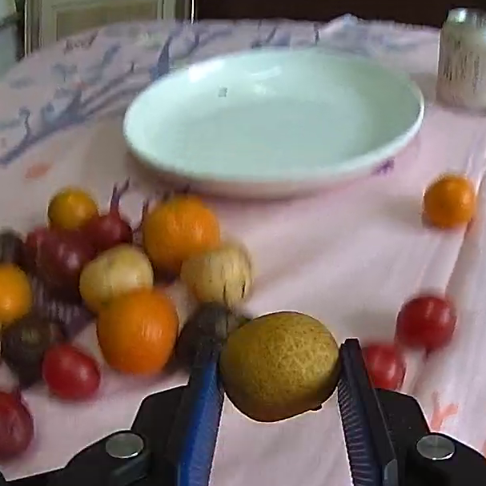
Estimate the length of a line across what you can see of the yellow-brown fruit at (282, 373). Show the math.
Physical size ≈ 2.6 cm
Opposite edges: (267, 314), (294, 417)
Size in pixels = √((294 - 267)² + (417 - 314)²) = 106 px
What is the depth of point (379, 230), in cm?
32.5
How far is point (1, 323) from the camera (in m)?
0.254
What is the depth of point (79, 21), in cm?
135.1
